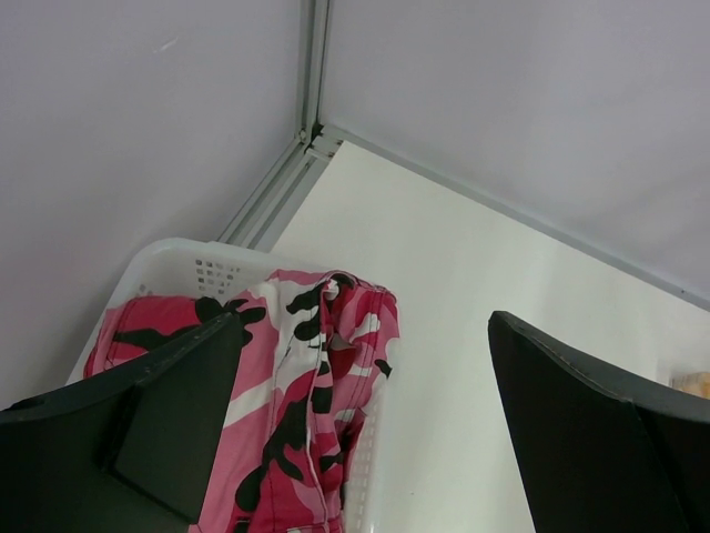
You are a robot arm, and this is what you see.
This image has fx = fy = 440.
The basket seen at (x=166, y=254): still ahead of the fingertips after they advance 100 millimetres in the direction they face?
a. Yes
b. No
a
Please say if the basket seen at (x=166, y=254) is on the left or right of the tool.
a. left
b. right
a
